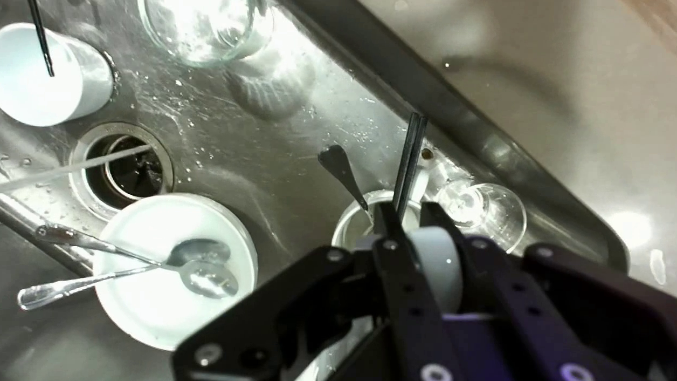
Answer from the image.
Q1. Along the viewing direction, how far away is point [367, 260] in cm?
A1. 12.6

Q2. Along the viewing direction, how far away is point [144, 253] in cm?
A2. 41.3

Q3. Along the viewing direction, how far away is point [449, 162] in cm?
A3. 42.3

